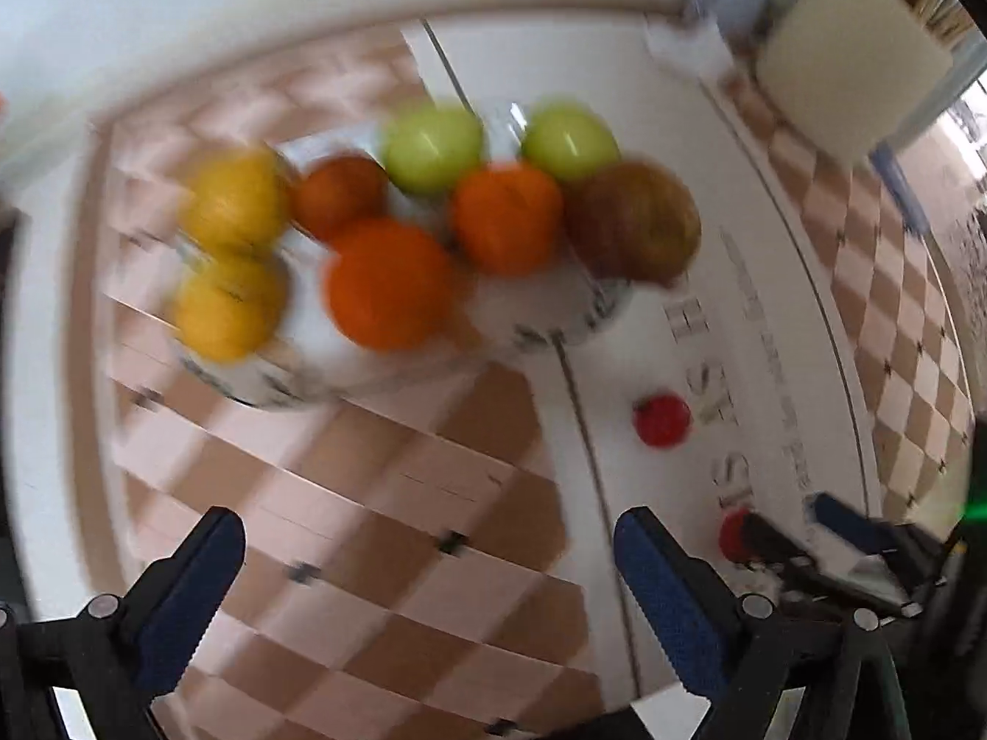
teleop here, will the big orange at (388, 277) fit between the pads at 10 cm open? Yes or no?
yes
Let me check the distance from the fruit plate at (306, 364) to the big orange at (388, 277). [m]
0.075 m
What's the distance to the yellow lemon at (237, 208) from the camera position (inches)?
8.0 in
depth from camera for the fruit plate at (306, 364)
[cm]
24.1 cm
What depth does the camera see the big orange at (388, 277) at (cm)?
19.9 cm
